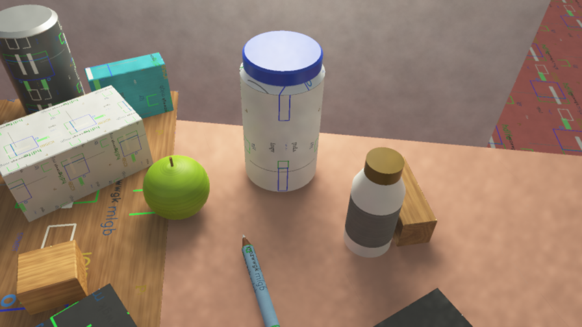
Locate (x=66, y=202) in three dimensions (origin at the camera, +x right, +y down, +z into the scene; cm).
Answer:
(-21.6, 3.7, 44.3)

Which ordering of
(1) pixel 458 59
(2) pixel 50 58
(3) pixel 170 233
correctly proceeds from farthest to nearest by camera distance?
1. (1) pixel 458 59
2. (2) pixel 50 58
3. (3) pixel 170 233

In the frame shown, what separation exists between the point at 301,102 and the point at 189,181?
0.121 metres

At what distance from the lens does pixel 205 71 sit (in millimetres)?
815

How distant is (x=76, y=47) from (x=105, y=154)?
1.513 feet

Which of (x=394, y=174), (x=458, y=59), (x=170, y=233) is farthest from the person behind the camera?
(x=458, y=59)

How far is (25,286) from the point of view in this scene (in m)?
0.348

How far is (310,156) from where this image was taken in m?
0.443

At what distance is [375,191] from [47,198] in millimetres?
301

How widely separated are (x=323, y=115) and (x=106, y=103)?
0.466 metres

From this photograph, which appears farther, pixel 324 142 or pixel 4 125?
pixel 324 142

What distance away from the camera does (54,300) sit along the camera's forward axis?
1.187 feet

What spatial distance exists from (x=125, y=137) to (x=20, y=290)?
162 mm

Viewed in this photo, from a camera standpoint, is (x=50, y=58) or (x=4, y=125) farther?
(x=50, y=58)

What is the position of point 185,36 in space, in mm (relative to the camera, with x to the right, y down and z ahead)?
(-177, -213, 771)

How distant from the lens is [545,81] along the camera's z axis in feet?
6.604

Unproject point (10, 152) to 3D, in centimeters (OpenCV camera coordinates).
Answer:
(-24.8, -1.0, 40.7)

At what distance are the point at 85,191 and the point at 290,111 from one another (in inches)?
8.74

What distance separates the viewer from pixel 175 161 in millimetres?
413

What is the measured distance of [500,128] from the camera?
1772 millimetres

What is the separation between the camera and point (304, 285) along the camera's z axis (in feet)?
1.284

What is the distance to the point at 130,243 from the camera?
16.37 inches

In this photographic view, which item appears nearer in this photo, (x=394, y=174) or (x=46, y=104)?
(x=394, y=174)
